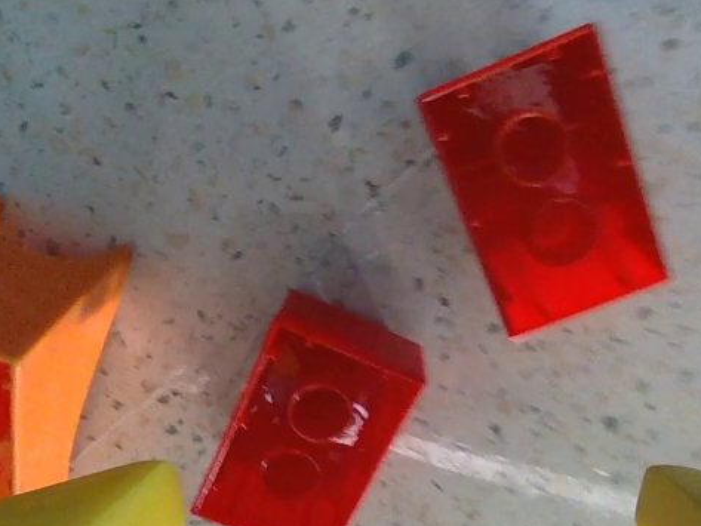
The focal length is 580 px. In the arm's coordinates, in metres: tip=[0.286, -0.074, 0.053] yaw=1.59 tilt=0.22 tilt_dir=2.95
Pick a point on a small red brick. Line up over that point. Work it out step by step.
Small red brick: at (309, 428)
Spot straight below the gripper: (403, 428)
Error right in the image ≈ -0.018 m
Error up in the image ≈ -0.001 m
Image right, in the arm's axes = (cos(yaw), sin(yaw)) = (cos(1.59), sin(1.59)) = (-0.019, 1.000)
Image up, in the arm's axes = (-sin(yaw), cos(yaw)) = (-1.000, -0.019)
Move = error right × image right + error up × image up = -0.018 × (-0.019, 1.000) + (-0.001) × (-1.000, -0.019) = (0.001, -0.018) m
Target = tip + move = (0.286, -0.074) + (0.001, -0.018) = (0.287, -0.092) m
Distance to move = √(0.001² + (-0.018)²) = 0.018 m
Lined up before moving (within 0.02 m)? 0.018 < 0.02, so yes
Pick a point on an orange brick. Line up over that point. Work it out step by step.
Orange brick: at (0, 357)
Spot straight below the gripper: (403, 428)
Error right in the image ≈ -0.066 m
Error up in the image ≈ 0.021 m
Image right, in the arm's axes = (cos(yaw), sin(yaw)) = (cos(1.59), sin(1.59)) = (-0.019, 1.000)
Image up, in the arm's axes = (-sin(yaw), cos(yaw)) = (-1.000, -0.019)
Move = error right × image right + error up × image up = -0.066 × (-0.019, 1.000) + 0.021 × (-1.000, -0.019) = (-0.020, -0.066) m
Target = tip + move = (0.286, -0.074) + (-0.020, -0.066) = (0.266, -0.140) m
Distance to move = √((-0.020)² + (-0.066)²) = 0.069 m
Lined up before moving (within 0.02 m)? 0.069 ≥ 0.02, so no
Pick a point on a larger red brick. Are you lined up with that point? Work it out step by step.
Larger red brick: at (543, 180)
Spot straight below the gripper: (403, 428)
Error right in the image ≈ 0.025 m
Error up in the image ≈ 0.048 m
Image right, in the arm's axes = (cos(yaw), sin(yaw)) = (cos(1.59), sin(1.59)) = (-0.019, 1.000)
Image up, in the arm's axes = (-sin(yaw), cos(yaw)) = (-1.000, -0.019)
Move = error right × image right + error up × image up = 0.025 × (-0.019, 1.000) + 0.048 × (-1.000, -0.019) = (-0.048, 0.024) m
Target = tip + move = (0.286, -0.074) + (-0.048, 0.024) = (0.238, -0.050) m
Distance to move = √((-0.048)² + 0.024²) = 0.054 m
Lined up (within 0.02 m)? 0.054 ≥ 0.02, so no
